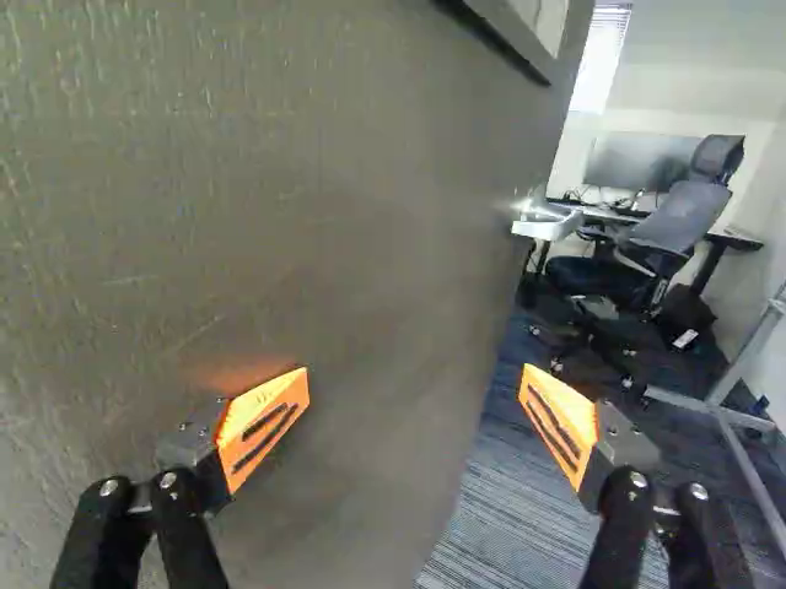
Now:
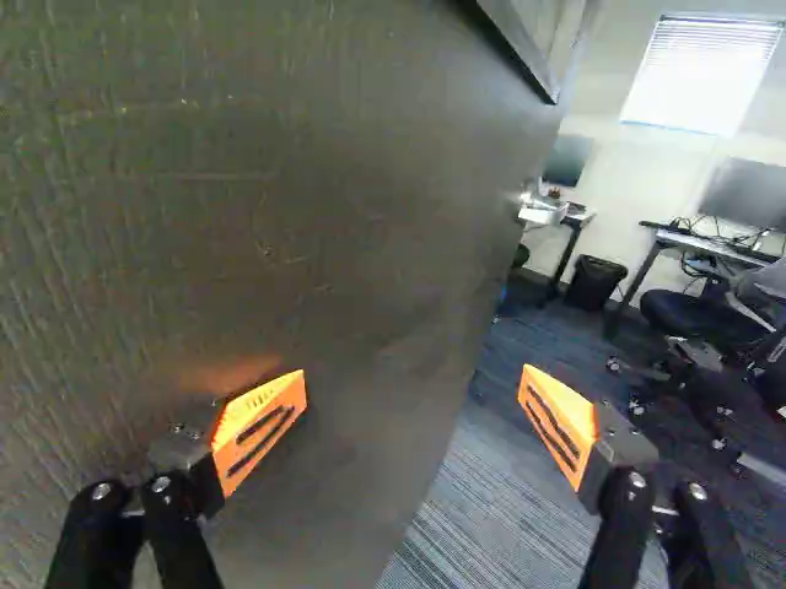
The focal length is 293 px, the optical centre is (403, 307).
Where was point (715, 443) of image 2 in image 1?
[624, 382]
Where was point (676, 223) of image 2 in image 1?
[567, 196]
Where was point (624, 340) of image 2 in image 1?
[541, 307]
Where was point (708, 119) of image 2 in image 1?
[580, 99]
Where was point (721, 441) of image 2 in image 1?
[629, 379]
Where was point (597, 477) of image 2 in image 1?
on the gripper
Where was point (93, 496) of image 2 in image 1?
on the gripper
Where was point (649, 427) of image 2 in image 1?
[569, 380]
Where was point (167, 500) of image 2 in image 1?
on the gripper
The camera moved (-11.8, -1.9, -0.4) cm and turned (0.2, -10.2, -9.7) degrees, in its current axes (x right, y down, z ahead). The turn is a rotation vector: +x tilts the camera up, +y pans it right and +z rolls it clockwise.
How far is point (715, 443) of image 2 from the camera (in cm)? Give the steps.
Same point in image 1: (624, 382)
Lens distortion: too large to triangulate
Depth ≈ 134.2 cm
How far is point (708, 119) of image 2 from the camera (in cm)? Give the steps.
Same point in image 1: (580, 99)
Lens distortion: too large to triangulate
Depth ≈ 188.2 cm
